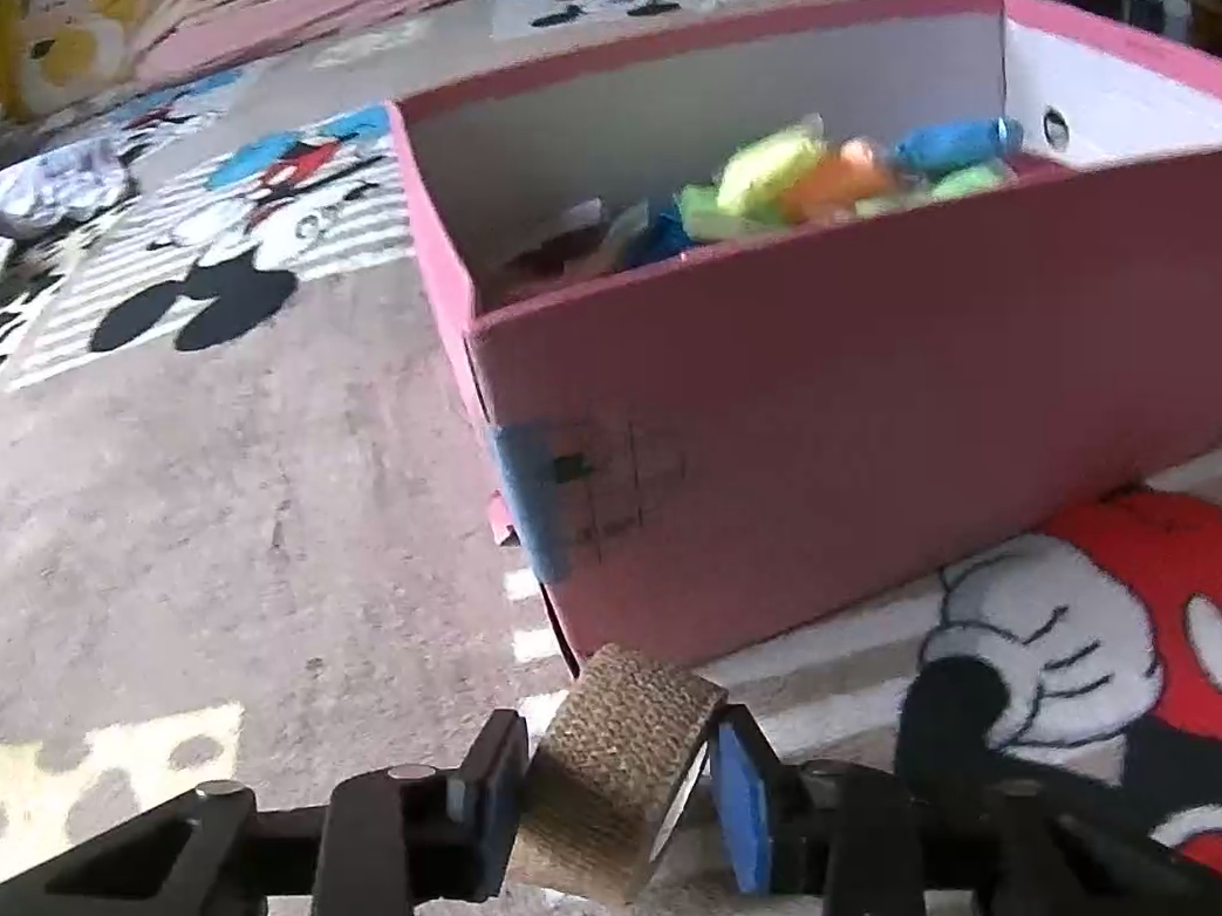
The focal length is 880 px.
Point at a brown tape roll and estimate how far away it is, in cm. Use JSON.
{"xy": [613, 774], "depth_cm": 13.4}
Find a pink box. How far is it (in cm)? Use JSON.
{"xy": [920, 394], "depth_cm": 18.0}
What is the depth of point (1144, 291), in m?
0.181
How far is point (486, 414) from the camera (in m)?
0.157
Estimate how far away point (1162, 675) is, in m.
0.183
